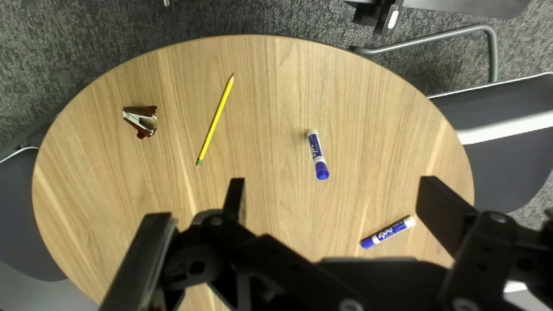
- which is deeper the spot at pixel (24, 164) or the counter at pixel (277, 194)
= spot at pixel (24, 164)
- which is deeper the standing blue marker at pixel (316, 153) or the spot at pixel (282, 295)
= standing blue marker at pixel (316, 153)
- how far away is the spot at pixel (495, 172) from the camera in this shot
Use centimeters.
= 87
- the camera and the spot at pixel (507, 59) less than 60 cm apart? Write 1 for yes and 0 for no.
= 0
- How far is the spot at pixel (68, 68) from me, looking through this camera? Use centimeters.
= 117
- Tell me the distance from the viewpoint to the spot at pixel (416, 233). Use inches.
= 26
